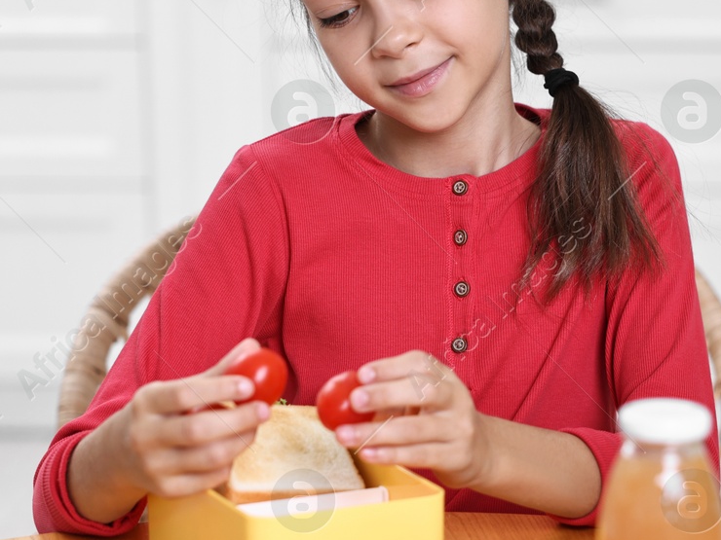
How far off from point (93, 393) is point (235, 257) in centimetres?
16

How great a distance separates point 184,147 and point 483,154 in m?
1.52

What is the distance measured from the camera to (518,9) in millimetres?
1407

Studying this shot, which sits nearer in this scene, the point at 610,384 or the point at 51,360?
the point at 610,384

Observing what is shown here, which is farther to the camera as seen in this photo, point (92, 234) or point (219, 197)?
point (92, 234)

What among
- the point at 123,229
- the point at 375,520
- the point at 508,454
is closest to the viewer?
the point at 375,520

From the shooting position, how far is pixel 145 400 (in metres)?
0.96

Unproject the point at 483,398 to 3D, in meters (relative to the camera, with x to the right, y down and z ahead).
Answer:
(0.10, 0.11, 1.34)

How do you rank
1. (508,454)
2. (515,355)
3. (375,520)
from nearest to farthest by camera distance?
(375,520)
(508,454)
(515,355)

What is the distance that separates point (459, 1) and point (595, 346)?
31 centimetres

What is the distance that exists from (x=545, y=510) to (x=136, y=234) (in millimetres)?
1851

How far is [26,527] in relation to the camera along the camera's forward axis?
8.44 ft

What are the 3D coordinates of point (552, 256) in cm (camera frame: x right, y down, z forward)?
(16, -1, 132)

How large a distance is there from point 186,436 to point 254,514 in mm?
77

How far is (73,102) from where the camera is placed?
2838 millimetres

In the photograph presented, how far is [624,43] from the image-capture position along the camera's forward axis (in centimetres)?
269

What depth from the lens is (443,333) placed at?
133 centimetres

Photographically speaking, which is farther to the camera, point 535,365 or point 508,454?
point 535,365

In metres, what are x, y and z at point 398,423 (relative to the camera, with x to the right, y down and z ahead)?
(0.02, 0.09, 0.95)

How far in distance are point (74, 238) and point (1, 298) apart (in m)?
0.18

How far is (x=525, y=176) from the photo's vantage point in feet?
4.41

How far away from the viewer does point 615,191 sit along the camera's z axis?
131cm

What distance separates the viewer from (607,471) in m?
1.15
